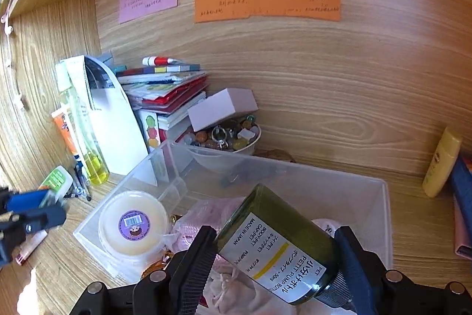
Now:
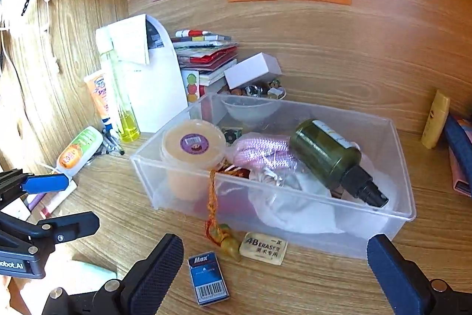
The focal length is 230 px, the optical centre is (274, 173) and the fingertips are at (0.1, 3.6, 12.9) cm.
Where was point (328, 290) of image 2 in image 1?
out of view
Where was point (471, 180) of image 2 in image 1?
out of view
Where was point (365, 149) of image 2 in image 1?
[348, 215]
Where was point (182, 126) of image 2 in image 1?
[122, 199]
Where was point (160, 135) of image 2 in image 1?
[99, 211]
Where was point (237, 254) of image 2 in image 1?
out of view
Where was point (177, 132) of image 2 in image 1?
[117, 209]
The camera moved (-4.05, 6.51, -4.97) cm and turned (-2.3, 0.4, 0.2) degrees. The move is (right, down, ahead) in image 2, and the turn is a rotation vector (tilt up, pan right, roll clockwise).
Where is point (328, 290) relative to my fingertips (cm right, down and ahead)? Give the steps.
Same point in image 1: out of view, so can't triangulate
Depth by eye ≈ 17.5 cm
Right of the camera ≈ 4.6 cm
Down from the camera ≈ 9.9 cm
From the fingertips = (right, down, depth) - fingertips = (4.6, 9.9, 17.5) - (0.1, 3.6, 12.9) = (4.5, 6.3, 4.6) cm
Between the fingers? no
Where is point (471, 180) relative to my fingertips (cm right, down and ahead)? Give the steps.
Same point in image 1: out of view, so can't triangulate
Depth by eye ≈ 21.1 cm
Right of the camera ≈ 25.0 cm
Down from the camera ≈ 0.8 cm
From the fingertips = (right, down, depth) - fingertips = (25.0, 0.8, 21.1) - (0.1, 3.6, 12.9) = (24.9, -2.8, 8.2) cm
Between the fingers? no
